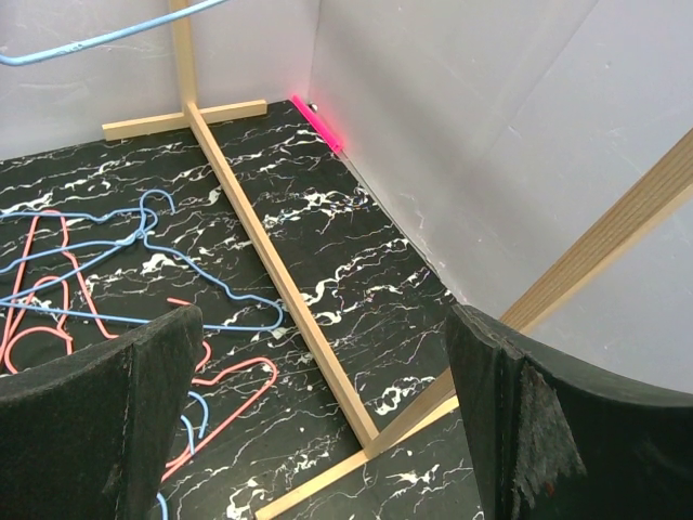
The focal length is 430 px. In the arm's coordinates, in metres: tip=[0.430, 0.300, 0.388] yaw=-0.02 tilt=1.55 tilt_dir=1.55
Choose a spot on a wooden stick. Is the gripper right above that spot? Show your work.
Wooden stick: at (360, 419)
Spot straight below the gripper: (265, 498)
Gap right in the image ≈ 0.091 m
Gap up in the image ≈ 0.070 m
Image right, in the arm's axes = (cos(yaw), sin(yaw)) = (cos(-0.02), sin(-0.02)) = (1.000, -0.020)
Image up, in the arm's axes = (-sin(yaw), cos(yaw)) = (0.020, 1.000)
Move = gap right × image right + gap up × image up = 0.091 × (1.000, -0.020) + 0.070 × (0.020, 1.000) = (0.092, 0.068) m
New position = tip + move = (0.430, 0.300) + (0.092, 0.068) = (0.522, 0.368) m
Distance to move = √(0.092² + 0.068²) = 0.114 m
Lined up (within 0.02 m)? 0.114 ≥ 0.02, so no
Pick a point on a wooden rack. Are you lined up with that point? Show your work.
Wooden rack: at (663, 189)
Spot straight below the gripper: (265, 498)
Gap right in the image ≈ 0.103 m
Gap up in the image ≈ 0.024 m
Image right, in the arm's axes = (cos(yaw), sin(yaw)) = (cos(-0.02), sin(-0.02)) = (1.000, -0.020)
Image up, in the arm's axes = (-sin(yaw), cos(yaw)) = (0.020, 1.000)
Move = gap right × image right + gap up × image up = 0.103 × (1.000, -0.020) + 0.024 × (0.020, 1.000) = (0.103, 0.022) m
New position = tip + move = (0.430, 0.300) + (0.103, 0.022) = (0.533, 0.322) m
Distance to move = √(0.103² + 0.022²) = 0.105 m
Lined up (within 0.02 m)? 0.105 ≥ 0.02, so no
